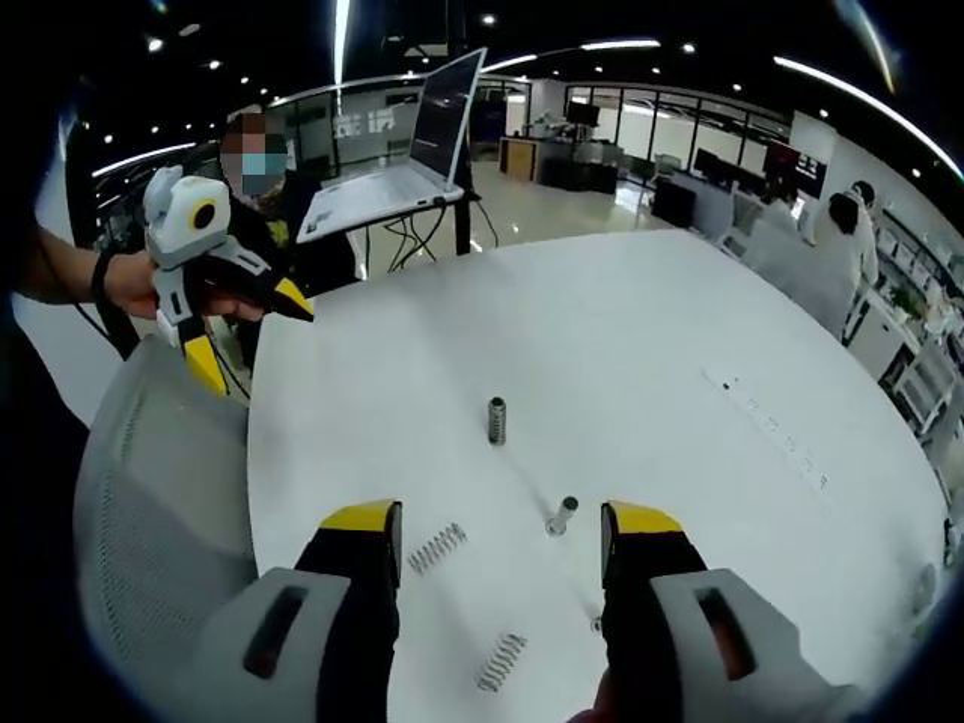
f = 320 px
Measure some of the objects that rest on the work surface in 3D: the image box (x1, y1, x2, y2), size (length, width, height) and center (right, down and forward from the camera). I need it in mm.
1. metal spring: [488, 396, 506, 446]; [13, 11, 57]; [14, 57, 285] mm

